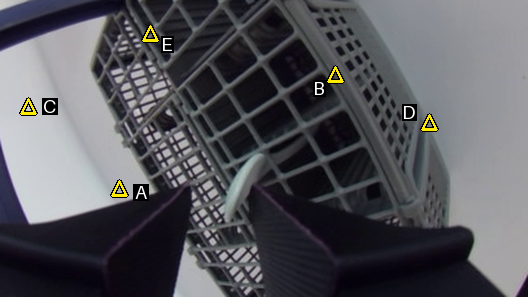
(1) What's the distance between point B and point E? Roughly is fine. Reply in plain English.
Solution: distance from point B to point E is roughly 4 inches
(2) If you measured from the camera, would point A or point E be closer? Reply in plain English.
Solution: Of point A and point E, the shallower in depth is point E.
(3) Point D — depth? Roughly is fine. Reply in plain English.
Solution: In this image, the depth of point D is roughly 7 inches.
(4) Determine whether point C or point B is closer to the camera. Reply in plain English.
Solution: In this photo, of point C and point B, the one closer to the camera is point B.
